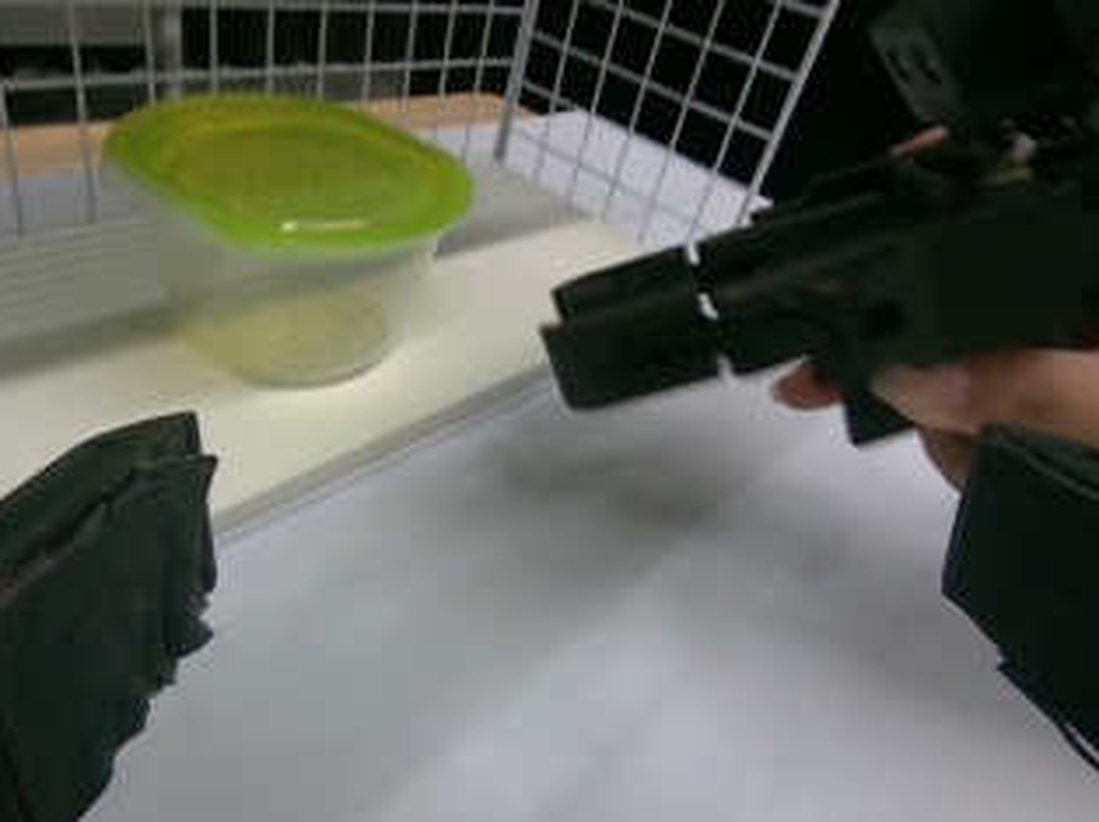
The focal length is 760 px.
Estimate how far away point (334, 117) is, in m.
0.27
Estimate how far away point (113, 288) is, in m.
0.27
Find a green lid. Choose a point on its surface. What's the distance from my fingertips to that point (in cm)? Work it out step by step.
Where the fingertips would meet: pixel (572, 470), depth ~ 11.4 cm
Green lid: pixel (299, 176), depth ~ 24.1 cm
Forward = object depth - fingertip depth = 24.1 - 11.4 = 12.7 cm
Right of the fingertips ~ -7.6 cm
Down from the fingertips ~ -8.5 cm
Total distance = sqrt(forward**2 + right**2 + down**2) = sqrt(12.7**2 + (-7.6)**2 + (-8.5)**2) = 17.1 cm
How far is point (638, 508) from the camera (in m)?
0.26
